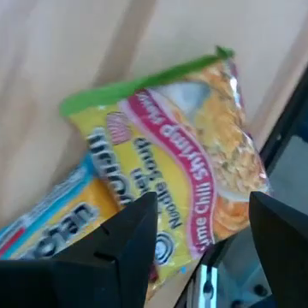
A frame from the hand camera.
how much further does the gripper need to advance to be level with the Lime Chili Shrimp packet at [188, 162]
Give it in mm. 59 mm
